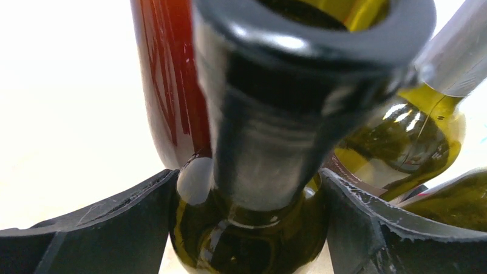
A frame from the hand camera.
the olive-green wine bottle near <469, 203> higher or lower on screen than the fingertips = Lower
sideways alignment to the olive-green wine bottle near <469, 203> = Right by 12.0 centimeters
